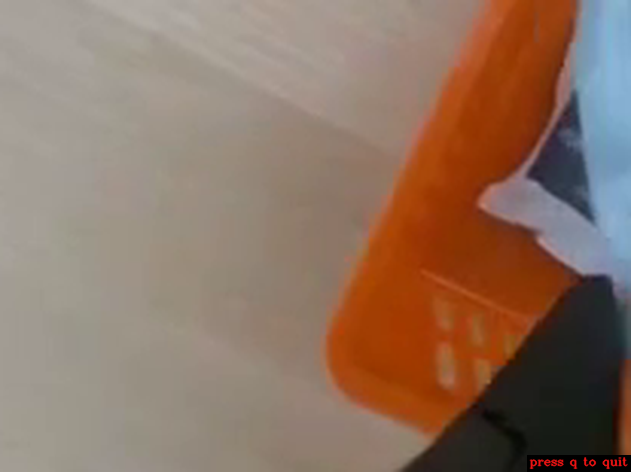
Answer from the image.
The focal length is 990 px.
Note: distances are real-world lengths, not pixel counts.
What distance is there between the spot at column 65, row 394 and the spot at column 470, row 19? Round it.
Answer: About 4 inches
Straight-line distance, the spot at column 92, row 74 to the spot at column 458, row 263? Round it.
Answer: About 3 inches
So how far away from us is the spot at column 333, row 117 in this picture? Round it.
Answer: About 8 inches
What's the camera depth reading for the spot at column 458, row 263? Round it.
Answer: About 8 inches
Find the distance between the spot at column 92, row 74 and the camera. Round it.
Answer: About 8 inches
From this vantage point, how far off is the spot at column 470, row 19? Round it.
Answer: About 8 inches
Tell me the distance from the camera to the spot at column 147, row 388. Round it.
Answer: About 8 inches
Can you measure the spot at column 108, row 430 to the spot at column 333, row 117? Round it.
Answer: About 3 inches
